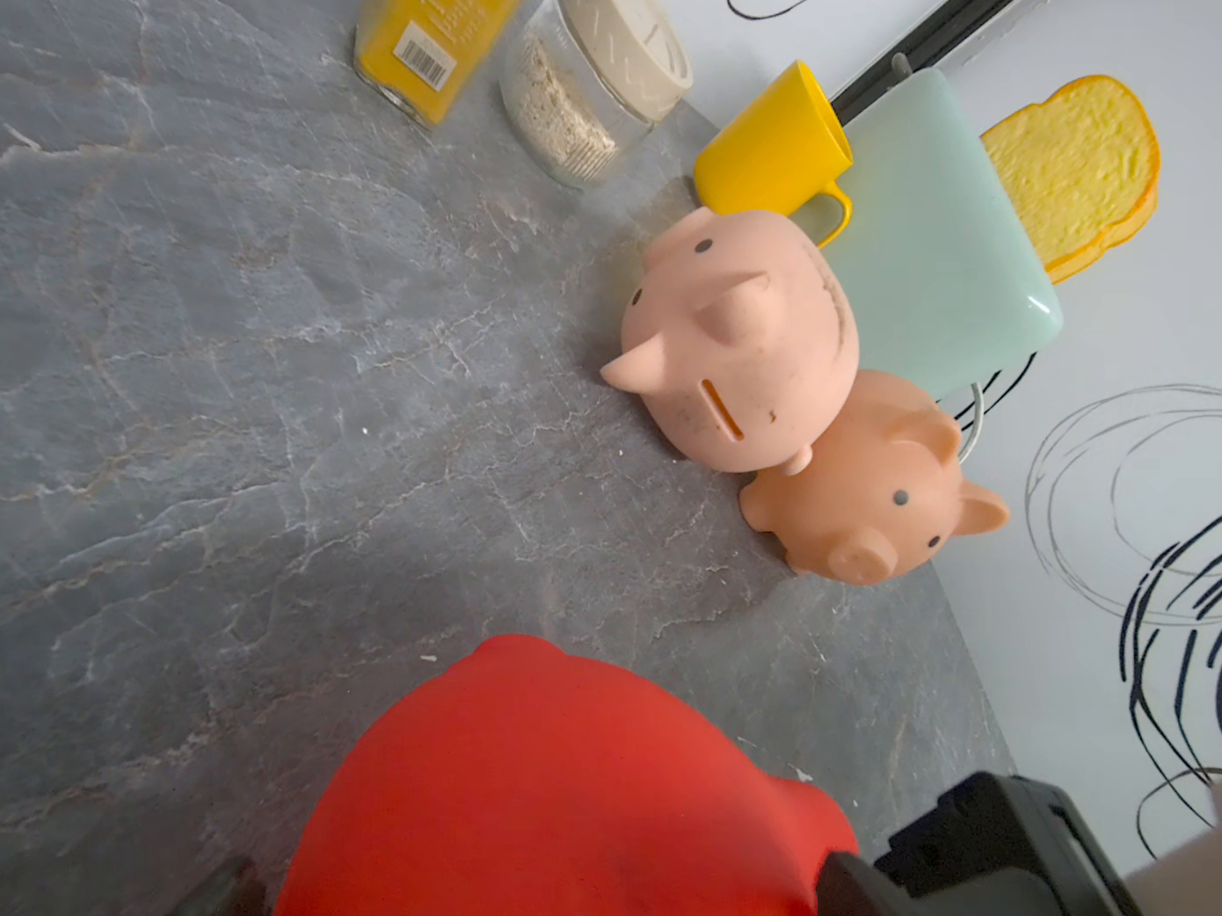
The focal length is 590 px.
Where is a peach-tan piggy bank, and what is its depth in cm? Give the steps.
Position in the image: (738, 360)
Edges: (632, 299), (852, 380)
Apparent size = √((852 - 632)² + (380 - 299)²) = 234 px
True size ≈ 10.5 cm
Depth = focal length · true size / apparent size = 590 · 10.5 / 234 = 26.5 cm
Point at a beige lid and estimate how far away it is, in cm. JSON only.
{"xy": [626, 34], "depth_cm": 27.2}
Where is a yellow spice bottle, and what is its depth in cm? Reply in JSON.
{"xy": [421, 41], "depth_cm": 23.5}
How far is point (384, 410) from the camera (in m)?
0.201
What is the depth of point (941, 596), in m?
0.591
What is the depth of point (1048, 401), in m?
0.579
